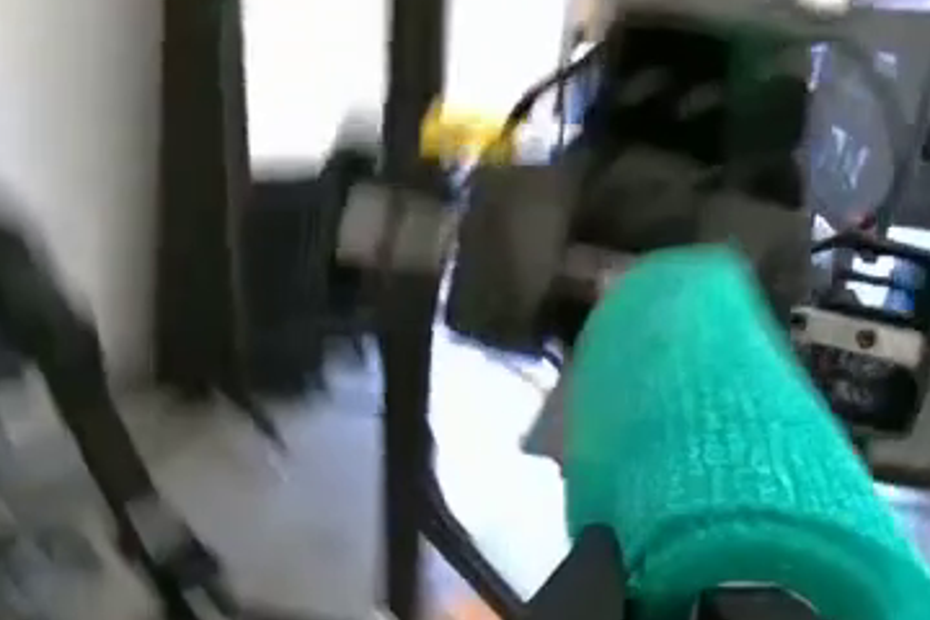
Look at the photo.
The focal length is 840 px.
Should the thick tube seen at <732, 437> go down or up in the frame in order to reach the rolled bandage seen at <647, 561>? down
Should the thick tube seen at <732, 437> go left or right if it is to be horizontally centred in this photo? left
